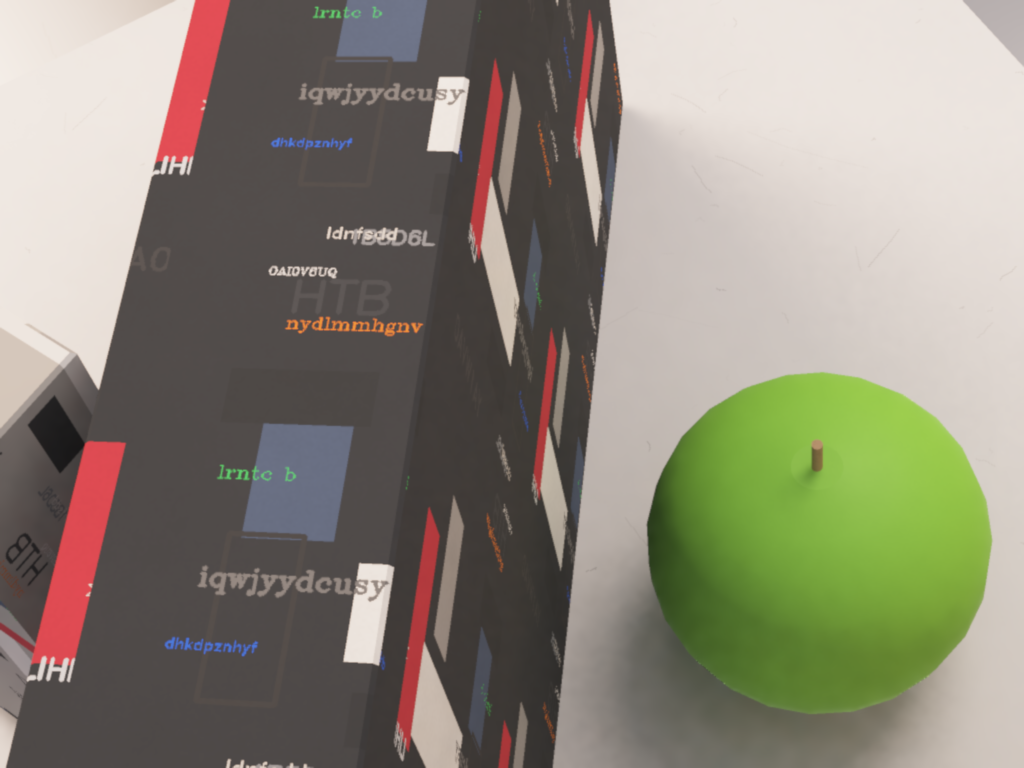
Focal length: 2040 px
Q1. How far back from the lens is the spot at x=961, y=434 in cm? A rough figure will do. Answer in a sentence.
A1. It's 53 centimetres away.

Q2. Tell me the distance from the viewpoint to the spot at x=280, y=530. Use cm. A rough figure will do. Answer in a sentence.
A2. Its depth is about 32 centimetres.

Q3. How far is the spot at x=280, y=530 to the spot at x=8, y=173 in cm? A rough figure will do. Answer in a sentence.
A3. It's about 33 centimetres.

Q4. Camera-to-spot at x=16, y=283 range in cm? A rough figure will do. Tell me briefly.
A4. 60 centimetres or so.

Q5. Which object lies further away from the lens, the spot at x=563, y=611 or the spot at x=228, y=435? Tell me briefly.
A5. Farther: the spot at x=563, y=611

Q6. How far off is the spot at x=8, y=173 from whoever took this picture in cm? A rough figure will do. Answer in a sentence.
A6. I'd say 62 centimetres.

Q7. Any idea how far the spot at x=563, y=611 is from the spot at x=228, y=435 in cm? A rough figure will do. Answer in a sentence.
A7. It comes to 19 centimetres.

